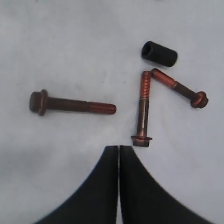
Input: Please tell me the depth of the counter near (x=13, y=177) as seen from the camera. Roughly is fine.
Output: 18 cm.
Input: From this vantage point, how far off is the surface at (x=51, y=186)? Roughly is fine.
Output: 19 cm.
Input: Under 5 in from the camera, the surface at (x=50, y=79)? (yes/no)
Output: No.
